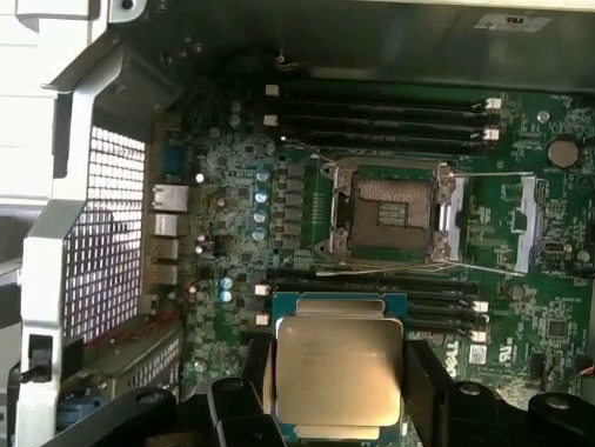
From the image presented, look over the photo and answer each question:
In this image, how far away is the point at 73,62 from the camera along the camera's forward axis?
190 mm

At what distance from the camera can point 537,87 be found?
0.312 m

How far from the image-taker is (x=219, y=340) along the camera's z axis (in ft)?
1.117

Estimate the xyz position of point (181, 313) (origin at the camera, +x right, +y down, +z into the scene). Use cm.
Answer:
(-8.4, 6.5, 33.7)

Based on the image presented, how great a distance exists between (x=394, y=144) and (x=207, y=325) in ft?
0.615

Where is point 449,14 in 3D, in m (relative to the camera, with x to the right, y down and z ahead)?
(0.070, -0.095, 0.209)

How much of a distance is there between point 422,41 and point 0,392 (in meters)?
0.396

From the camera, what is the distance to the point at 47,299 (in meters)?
0.188

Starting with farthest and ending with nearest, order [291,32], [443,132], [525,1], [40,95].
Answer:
[40,95] → [443,132] → [291,32] → [525,1]

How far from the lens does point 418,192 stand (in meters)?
0.325

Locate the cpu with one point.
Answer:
(339,368)

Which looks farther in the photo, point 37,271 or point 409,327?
point 409,327

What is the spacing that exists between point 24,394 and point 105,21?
156 millimetres

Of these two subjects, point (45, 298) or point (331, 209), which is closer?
point (45, 298)

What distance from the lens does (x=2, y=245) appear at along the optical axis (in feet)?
1.152

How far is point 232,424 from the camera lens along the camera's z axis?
0.085 meters

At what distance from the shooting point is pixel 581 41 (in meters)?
0.230
